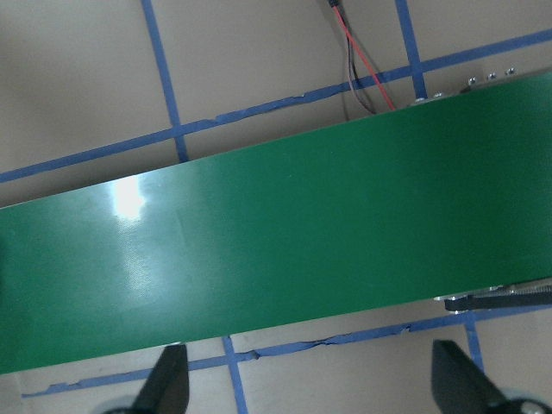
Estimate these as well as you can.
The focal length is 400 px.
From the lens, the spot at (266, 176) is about 28.8 cm away.
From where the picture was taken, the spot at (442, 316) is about 33.9 cm away.
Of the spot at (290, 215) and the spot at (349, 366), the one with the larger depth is the spot at (349, 366).
